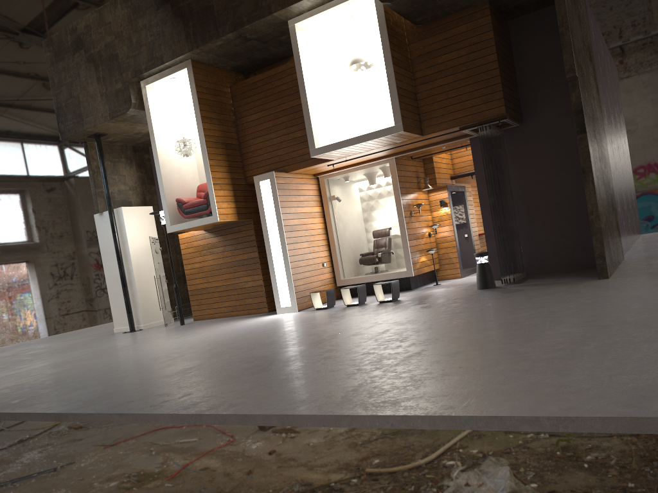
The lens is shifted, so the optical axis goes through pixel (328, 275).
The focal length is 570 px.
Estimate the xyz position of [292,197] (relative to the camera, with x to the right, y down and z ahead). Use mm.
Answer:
(-825, -1733, 12708)

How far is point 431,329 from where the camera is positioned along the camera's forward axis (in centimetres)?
697

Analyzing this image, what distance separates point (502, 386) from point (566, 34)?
23.0ft

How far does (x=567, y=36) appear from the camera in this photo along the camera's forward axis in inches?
345

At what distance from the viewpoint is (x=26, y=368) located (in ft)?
33.7

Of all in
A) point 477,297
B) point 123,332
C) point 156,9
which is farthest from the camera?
point 123,332

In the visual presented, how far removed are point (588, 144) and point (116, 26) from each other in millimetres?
10326

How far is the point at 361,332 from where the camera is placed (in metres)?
7.75

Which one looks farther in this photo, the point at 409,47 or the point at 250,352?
the point at 409,47

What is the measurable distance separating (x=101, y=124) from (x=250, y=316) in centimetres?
581

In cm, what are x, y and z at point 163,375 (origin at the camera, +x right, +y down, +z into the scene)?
(-202, 122, 694)

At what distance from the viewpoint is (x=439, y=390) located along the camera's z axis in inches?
164

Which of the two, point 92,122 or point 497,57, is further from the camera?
point 92,122

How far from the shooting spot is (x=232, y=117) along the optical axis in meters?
13.1

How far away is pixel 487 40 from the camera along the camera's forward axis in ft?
33.2

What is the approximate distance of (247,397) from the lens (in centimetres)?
500

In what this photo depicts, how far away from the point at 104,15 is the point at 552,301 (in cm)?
1161

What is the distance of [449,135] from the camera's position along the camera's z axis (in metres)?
11.4

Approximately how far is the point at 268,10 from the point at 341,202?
493 cm

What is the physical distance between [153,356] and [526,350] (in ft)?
19.6

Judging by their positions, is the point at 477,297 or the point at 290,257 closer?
the point at 477,297

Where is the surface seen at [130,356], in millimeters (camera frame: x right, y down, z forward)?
(-3284, 1350, 9399)

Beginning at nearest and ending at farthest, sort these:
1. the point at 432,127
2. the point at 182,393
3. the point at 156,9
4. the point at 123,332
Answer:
the point at 182,393 → the point at 432,127 → the point at 156,9 → the point at 123,332
